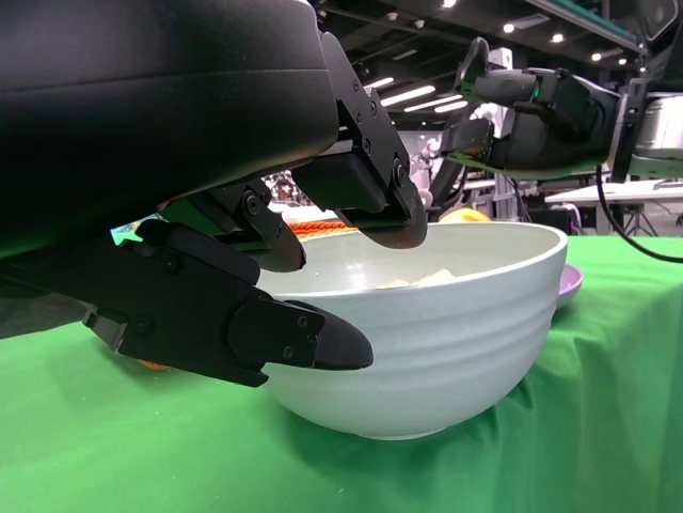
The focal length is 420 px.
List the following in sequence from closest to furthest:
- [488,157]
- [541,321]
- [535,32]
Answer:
[541,321] < [488,157] < [535,32]

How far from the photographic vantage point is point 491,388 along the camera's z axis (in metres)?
0.177

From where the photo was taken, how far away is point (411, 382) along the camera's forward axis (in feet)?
0.545

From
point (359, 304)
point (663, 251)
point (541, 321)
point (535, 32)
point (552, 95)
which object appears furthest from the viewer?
point (535, 32)

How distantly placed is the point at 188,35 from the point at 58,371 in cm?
41.0

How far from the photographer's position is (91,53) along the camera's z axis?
6.4cm

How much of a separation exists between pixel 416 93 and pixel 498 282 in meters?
6.637

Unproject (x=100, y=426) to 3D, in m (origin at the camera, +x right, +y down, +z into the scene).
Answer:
(-0.163, 0.111, 0.270)

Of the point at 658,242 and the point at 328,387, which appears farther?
the point at 658,242

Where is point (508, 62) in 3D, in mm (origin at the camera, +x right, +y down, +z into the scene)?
(995, -1213, 2569)

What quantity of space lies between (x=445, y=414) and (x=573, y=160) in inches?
10.16

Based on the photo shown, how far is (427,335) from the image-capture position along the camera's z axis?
6.36 inches

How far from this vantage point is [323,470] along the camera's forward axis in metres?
0.204

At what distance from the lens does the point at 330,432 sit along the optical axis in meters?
0.235

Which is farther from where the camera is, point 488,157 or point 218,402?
point 488,157

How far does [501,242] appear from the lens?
11.19 inches

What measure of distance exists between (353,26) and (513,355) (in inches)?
239.08

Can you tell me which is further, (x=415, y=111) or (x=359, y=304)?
(x=415, y=111)

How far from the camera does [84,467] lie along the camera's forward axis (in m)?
0.229

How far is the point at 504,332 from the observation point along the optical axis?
0.166 m

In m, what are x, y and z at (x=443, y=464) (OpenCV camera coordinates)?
(0.045, 0.099, 0.198)

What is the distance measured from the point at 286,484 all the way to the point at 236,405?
3.61 inches

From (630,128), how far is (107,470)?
0.413 metres
